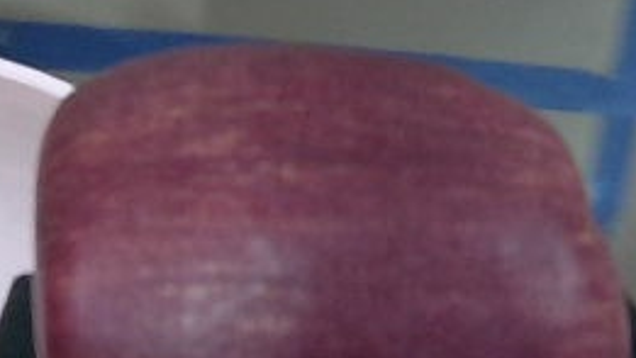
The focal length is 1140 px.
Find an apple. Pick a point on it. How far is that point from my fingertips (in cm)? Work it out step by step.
Where the fingertips would meet: pixel (313, 338), depth ~ 15.9 cm
Apple: pixel (335, 315), depth ~ 11.9 cm
Forward = object depth - fingertip depth = 11.9 - 15.9 = -4.0 cm
Right of the fingertips ~ -0.1 cm
Down from the fingertips ~ -1.2 cm
Total distance = sqrt(forward**2 + right**2 + down**2) = sqrt((-4.0)**2 + (-0.1)**2 + (-1.2)**2) = 4.2 cm
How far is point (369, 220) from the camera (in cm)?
12.3
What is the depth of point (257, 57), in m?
0.148
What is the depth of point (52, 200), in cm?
13.5
